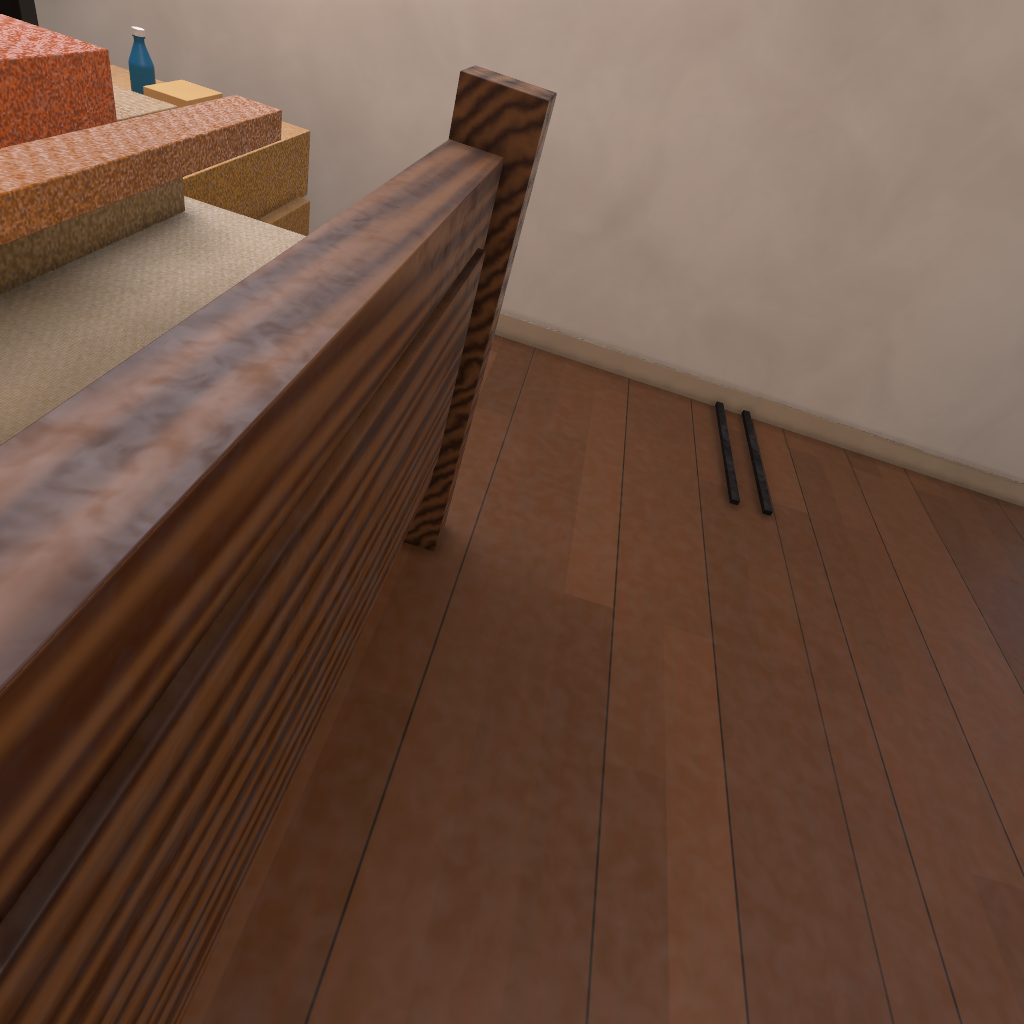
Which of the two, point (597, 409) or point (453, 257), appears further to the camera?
point (597, 409)

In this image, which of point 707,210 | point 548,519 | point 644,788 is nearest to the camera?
point 644,788

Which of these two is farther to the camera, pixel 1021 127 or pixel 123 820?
pixel 1021 127

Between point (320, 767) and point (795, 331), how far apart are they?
2.304 meters

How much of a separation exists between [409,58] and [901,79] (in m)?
1.580

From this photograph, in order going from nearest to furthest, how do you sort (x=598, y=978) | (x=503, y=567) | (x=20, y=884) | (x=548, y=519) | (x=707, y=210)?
(x=20, y=884)
(x=598, y=978)
(x=503, y=567)
(x=548, y=519)
(x=707, y=210)

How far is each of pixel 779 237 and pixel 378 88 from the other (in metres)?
1.519

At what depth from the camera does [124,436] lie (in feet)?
1.221

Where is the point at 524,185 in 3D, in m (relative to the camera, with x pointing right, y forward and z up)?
(0.022, 1.119, 0.566)

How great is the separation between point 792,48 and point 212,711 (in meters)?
2.460

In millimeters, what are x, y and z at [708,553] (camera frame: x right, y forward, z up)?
(609, 2000, -129)

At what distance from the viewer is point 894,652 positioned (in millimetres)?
1878

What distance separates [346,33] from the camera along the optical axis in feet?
7.141

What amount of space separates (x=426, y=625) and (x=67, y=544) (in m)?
1.236

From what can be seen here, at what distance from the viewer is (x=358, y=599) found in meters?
0.942

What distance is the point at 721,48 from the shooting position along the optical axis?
2.032 m

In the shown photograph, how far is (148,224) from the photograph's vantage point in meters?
1.031

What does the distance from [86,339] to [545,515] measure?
1327mm

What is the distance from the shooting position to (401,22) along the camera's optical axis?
213.2 cm

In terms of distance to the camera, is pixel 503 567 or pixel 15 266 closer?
pixel 15 266

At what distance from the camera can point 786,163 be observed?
86.26 inches

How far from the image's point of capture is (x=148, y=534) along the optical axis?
32.6 cm

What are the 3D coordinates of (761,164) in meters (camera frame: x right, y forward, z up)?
(0.853, 2.205, 1.187)
